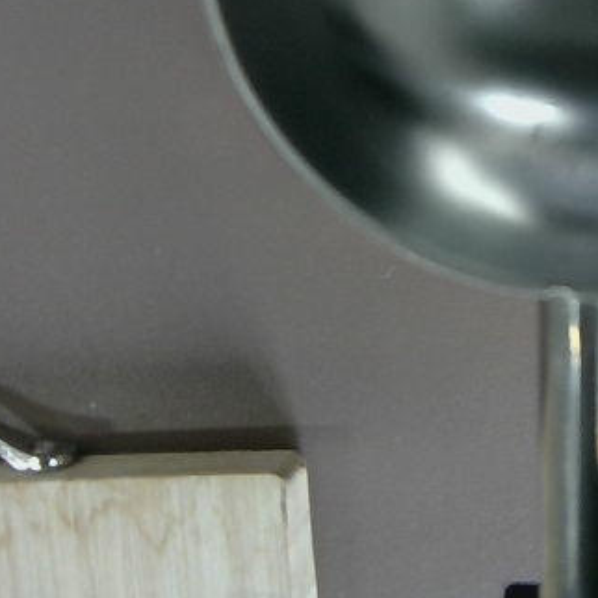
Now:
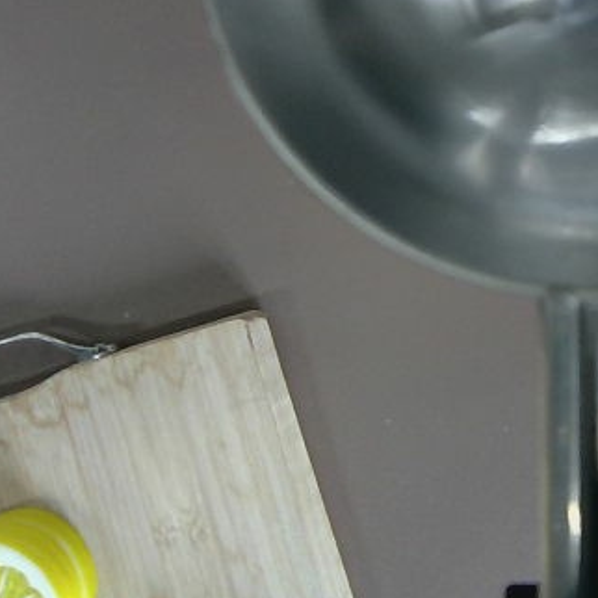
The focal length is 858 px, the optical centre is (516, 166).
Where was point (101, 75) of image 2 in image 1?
[132, 43]
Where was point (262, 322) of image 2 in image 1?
[302, 477]
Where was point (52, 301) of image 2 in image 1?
out of view
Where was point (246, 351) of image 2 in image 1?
[273, 524]
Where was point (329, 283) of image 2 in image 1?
[412, 435]
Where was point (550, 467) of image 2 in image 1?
on the gripper
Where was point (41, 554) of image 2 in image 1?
out of view
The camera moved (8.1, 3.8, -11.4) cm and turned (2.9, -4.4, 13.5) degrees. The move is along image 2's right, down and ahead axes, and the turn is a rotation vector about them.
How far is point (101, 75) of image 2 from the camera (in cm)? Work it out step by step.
In image 1: (132, 43)
Lens distortion: small
Without the rotation = (132, 43) rotated by (-2.9, 4.4, -13.5) degrees = (197, 172)
Disparity in y = 172 - 75 = 97 px
Pixels from centre = 172 - 166 = 6 px
Depth = (focal length × move down - pixels from centre × move ahead) / disparity = (858 × 3.8 - 6 × (-11.4)) / 97 = (3260.4 - (-68.4)) / 97 = 3328.8 / 97 = 34.3 cm
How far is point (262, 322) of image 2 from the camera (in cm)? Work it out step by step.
In image 1: (302, 477)
Lens distortion: small
Without the rotation = (302, 477) rotated by (-2.9, 4.4, -13.5) degrees = (450, 557)
Disparity in y = 557 - 322 = 235 px
Pixels from centre = 557 - 166 = 391 px
Depth = (focal length × move down - pixels from centre × move ahead) / disparity = (858 × 3.8 - 391 × (-11.4)) / 235 = (3260.4 - (-4457.4)) / 235 = 7717.8 / 235 = 32.8 cm
